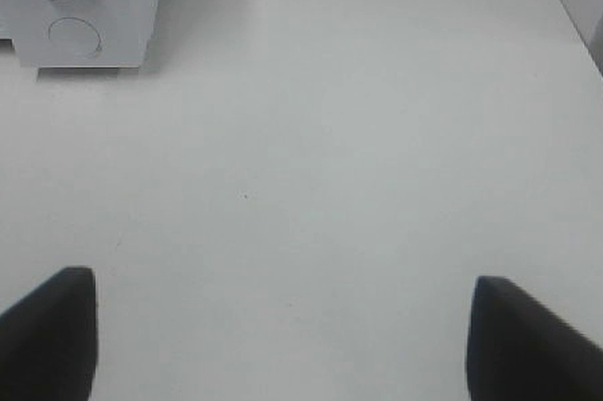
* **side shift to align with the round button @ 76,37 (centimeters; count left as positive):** 15
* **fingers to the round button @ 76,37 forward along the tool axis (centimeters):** 38
